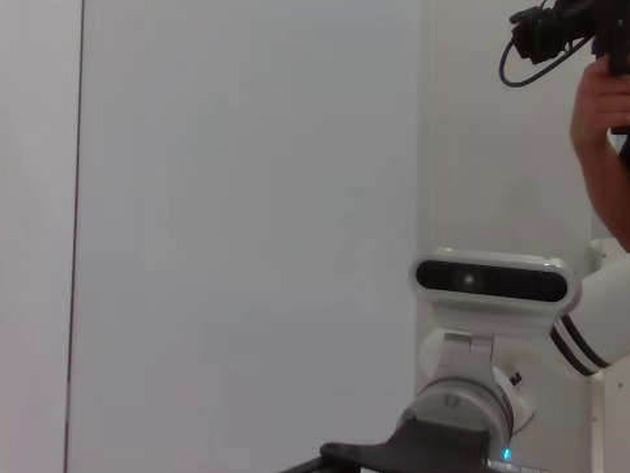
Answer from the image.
Query: Need depth of the surface at (335, 337) from the camera.
A: 129.1 cm
B: 85.2 cm
Result: B: 85.2 cm
Query: Need depth of the surface at (558, 433) from the camera.
A: 158.0 cm
B: 97.0 cm
C: 59.5 cm
Result: A: 158.0 cm
Query: Need depth of the surface at (327, 275) from the camera.
A: 129.6 cm
B: 85.4 cm
Result: B: 85.4 cm
Query: Need depth of the surface at (441, 48) from the camera.
A: 283.6 cm
B: 159.1 cm
Result: B: 159.1 cm
Query: Need depth of the surface at (24, 161) from the camera.
A: 200.3 cm
B: 76.7 cm
C: 47.5 cm
D: 123.9 cm
Result: B: 76.7 cm
